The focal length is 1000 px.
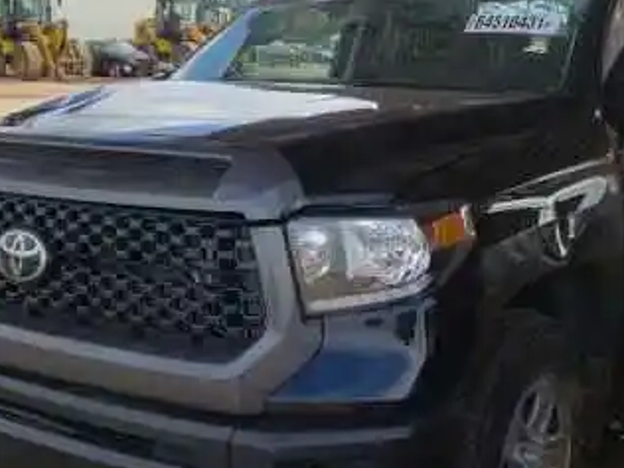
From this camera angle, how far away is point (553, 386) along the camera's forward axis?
2.42 metres

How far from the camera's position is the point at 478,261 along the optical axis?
2.12 meters

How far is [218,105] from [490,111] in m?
0.72

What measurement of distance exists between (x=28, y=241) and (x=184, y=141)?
0.41 meters

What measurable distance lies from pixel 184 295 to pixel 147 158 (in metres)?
0.30

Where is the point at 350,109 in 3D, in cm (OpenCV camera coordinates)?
(10, -31, 251)

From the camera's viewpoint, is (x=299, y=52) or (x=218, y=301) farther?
(x=299, y=52)

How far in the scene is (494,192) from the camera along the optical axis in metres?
2.22

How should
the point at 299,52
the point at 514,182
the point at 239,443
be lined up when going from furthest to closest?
the point at 299,52 → the point at 514,182 → the point at 239,443

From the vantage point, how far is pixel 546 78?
2850mm

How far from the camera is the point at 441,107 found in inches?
99.4

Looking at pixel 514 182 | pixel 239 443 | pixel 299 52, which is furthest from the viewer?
pixel 299 52

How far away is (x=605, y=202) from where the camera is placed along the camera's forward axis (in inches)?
105

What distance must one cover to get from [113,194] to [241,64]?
154 cm

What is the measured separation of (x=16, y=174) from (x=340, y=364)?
0.85 meters

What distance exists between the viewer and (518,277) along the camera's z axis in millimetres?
2258

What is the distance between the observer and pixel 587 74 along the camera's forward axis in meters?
2.80

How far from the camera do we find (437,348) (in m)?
2.00

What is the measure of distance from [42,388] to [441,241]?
902mm

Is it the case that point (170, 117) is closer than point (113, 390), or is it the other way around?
point (113, 390)

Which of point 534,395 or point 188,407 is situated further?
point 534,395

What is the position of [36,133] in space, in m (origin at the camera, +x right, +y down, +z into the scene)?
(-0.63, -0.23, 2.32)

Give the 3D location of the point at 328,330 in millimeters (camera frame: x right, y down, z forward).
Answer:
(34, 188, 1950)
